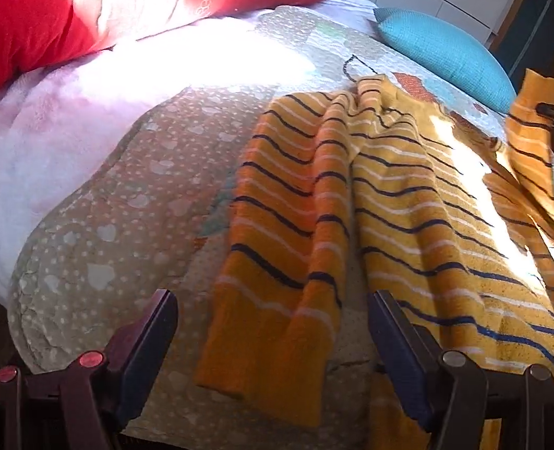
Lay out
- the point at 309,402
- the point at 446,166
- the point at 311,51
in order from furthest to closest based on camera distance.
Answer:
the point at 311,51, the point at 446,166, the point at 309,402

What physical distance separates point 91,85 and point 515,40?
11.775 feet

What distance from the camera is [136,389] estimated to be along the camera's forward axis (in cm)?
7.3

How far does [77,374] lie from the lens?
2.51 inches

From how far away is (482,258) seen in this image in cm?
25.6

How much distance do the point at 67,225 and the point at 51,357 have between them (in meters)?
0.082

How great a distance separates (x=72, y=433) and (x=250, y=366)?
4.11 inches

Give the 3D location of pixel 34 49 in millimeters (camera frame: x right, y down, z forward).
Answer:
(-240, -170, 213)

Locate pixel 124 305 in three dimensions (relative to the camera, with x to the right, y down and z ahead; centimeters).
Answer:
(-8.3, 4.5, 15.9)

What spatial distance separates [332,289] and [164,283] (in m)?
0.091

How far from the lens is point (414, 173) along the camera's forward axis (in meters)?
0.281

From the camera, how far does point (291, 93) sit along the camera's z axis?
1.169 feet

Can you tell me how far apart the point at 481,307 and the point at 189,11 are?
0.498 meters

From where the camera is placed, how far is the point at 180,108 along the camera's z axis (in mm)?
274

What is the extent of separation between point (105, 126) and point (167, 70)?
0.425 ft

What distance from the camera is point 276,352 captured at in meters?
0.151

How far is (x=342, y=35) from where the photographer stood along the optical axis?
57.6 cm

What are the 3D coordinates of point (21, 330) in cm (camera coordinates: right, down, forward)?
(-15.1, 6.5, 13.8)

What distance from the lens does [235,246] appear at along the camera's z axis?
0.177m

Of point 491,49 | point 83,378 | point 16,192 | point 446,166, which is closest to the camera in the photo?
point 83,378

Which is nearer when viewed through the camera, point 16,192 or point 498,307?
point 16,192

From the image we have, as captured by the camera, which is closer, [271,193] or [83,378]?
[83,378]

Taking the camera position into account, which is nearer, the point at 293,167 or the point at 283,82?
the point at 293,167
